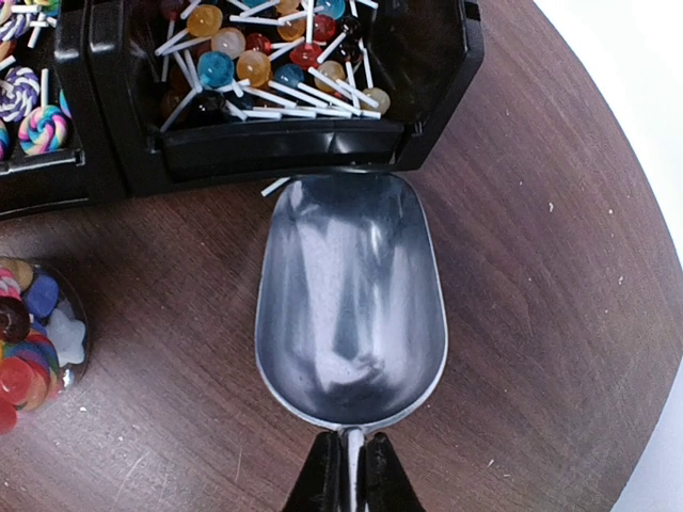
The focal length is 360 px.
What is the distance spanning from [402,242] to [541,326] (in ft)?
0.45

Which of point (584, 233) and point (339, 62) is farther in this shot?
point (584, 233)

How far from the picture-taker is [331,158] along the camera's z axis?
13.5 cm

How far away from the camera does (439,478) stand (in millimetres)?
178

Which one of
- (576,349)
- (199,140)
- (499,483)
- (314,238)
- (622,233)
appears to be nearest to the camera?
(199,140)

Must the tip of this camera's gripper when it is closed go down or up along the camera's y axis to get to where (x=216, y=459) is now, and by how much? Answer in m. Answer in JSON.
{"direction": "down", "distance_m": 0.040}

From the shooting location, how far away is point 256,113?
0.13 meters

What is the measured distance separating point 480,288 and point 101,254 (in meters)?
0.19

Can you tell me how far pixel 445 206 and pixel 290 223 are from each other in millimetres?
89

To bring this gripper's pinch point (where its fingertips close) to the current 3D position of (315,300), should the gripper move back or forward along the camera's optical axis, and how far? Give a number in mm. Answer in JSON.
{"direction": "forward", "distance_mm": 36}

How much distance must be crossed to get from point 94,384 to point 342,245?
0.13m

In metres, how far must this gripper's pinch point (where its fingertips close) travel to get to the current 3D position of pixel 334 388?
0.02

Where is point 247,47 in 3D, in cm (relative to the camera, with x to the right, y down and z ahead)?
(-4.2, -8.6, 13.0)

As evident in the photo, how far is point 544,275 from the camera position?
0.690ft

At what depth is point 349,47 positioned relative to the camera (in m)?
0.15

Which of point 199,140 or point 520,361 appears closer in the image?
point 199,140

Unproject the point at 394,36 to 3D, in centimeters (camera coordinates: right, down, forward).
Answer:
(2.1, -9.5, 13.8)

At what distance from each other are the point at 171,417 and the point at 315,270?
9.4cm

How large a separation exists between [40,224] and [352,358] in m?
0.15

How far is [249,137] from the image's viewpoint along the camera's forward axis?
0.11 meters

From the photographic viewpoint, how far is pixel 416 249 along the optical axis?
0.432ft

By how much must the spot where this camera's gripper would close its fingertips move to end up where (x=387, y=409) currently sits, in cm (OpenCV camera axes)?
(1.0, -1.0, 0.6)

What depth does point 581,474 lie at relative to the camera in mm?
226

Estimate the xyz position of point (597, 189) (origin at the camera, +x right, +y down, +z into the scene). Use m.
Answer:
(0.200, -0.051, 0.239)

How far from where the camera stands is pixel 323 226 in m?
0.14

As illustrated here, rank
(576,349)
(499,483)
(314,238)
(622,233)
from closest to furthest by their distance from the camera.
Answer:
(314,238)
(499,483)
(576,349)
(622,233)

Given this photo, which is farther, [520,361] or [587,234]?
[587,234]
